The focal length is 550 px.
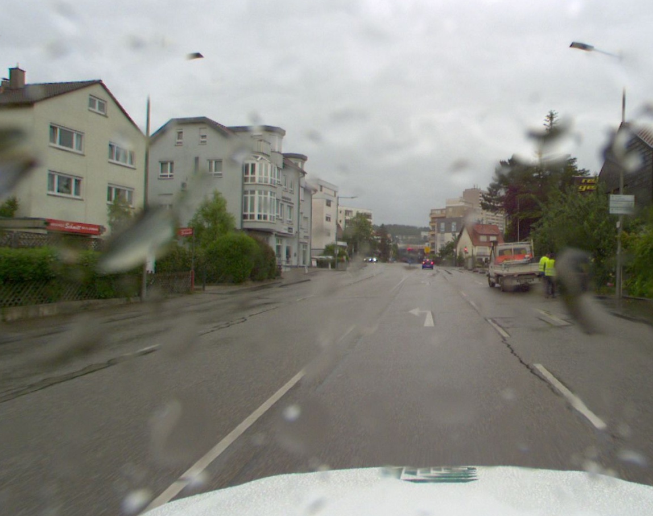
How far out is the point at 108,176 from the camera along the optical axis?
3825cm

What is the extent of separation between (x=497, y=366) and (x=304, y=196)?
194 ft

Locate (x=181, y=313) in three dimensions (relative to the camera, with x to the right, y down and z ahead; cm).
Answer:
(-394, 157, 1675)

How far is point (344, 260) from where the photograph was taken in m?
70.5

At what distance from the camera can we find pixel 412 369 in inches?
300

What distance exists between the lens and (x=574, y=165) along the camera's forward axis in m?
41.9

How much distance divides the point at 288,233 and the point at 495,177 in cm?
2291

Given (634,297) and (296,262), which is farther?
(296,262)

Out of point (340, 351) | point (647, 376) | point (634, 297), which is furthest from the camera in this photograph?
point (634, 297)

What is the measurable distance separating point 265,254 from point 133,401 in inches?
1105

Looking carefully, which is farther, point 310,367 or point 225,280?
point 225,280

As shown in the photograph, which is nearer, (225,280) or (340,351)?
(340,351)

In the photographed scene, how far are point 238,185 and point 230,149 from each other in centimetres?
298

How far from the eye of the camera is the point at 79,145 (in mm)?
36109

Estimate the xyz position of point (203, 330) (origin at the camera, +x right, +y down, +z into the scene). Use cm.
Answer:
(-257, 159, 1287)

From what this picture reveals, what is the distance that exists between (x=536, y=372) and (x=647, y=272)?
1114 cm

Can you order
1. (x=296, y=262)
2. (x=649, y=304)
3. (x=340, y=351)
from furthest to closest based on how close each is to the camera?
(x=296, y=262)
(x=649, y=304)
(x=340, y=351)

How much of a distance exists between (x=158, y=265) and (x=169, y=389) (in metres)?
25.0

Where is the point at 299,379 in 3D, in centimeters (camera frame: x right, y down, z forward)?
(-28, 153, 719)

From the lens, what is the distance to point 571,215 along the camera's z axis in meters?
23.4

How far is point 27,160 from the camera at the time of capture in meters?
32.9

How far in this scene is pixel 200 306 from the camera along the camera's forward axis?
19103 millimetres

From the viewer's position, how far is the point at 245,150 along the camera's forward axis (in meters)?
46.8
